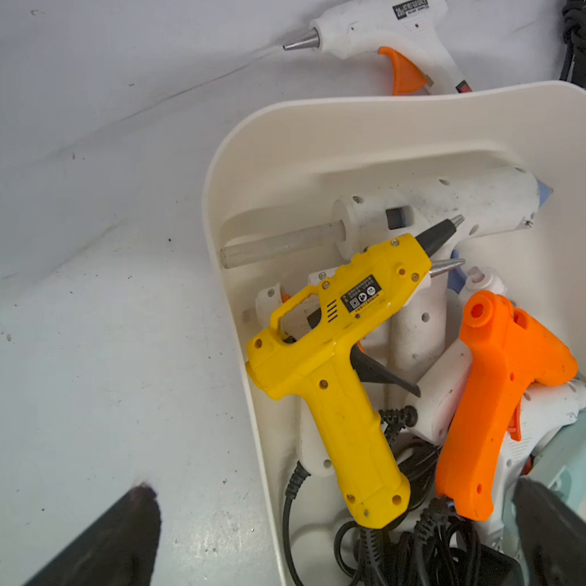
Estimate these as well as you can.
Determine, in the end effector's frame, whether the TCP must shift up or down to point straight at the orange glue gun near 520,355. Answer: Down
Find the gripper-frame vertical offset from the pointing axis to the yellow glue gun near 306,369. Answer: 3.4cm down
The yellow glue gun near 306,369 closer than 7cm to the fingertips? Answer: No
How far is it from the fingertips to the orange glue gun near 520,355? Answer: 15.8cm
